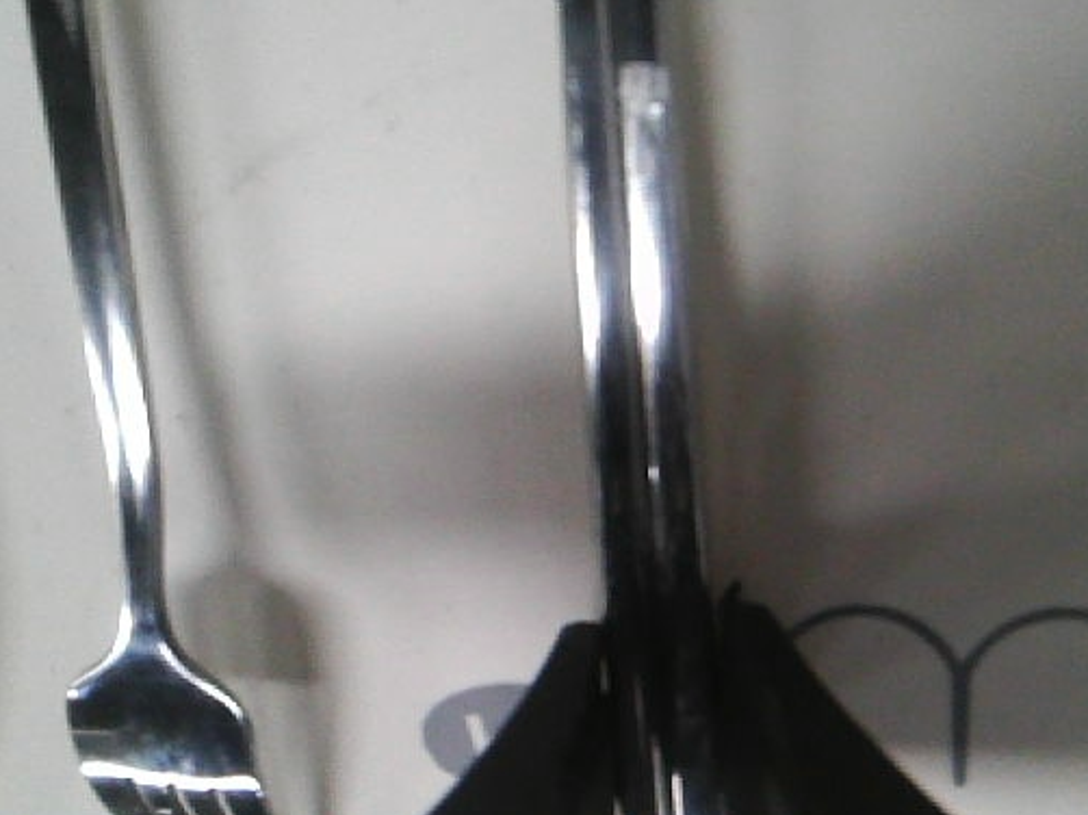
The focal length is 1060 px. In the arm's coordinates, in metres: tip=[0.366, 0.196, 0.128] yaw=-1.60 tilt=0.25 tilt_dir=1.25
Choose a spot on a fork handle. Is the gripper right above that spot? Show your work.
Fork handle: pixel (63, 37)
Where the gripper would land: (675, 696)
Gap right in the image ≈ -0.060 m
Gap up in the image ≈ 0.069 m
Image right, in the arm's axes = (cos(yaw), sin(yaw)) = (cos(-1.60), sin(-1.60)) = (-0.029, -1.000)
Image up, in the arm's axes = (-sin(yaw), cos(yaw)) = (1.000, -0.029)
Move = gap right × image right + gap up × image up = -0.060 × (-0.029, -1.000) + 0.069 × (1.000, -0.029) = (0.071, 0.058) m
Target = tip + move = (0.366, 0.196) + (0.071, 0.058) = (0.437, 0.254) m
Distance to move = √(0.071² + 0.058²) = 0.092 m
Lined up (within 0.02 m)? 0.092 ≥ 0.02, so no
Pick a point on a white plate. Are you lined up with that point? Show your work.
White plate: pixel (1017, 163)
Where the gripper would land: (675, 696)
Gap right in the image ≈ 0.032 m
Gap up in the image ≈ 0.056 m
Image right, in the arm's axes = (cos(yaw), sin(yaw)) = (cos(-1.60), sin(-1.60)) = (-0.029, -1.000)
Image up, in the arm's axes = (-sin(yaw), cos(yaw)) = (1.000, -0.029)
Move = gap right × image right + gap up × image up = 0.032 × (-0.029, -1.000) + 0.056 × (1.000, -0.029) = (0.055, -0.034) m
Target = tip + move = (0.366, 0.196) + (0.055, -0.034) = (0.421, 0.162) m
Distance to move = √(0.055² + (-0.034)²) = 0.065 m
Lined up (within 0.02 m)? 0.065 ≥ 0.02, so no
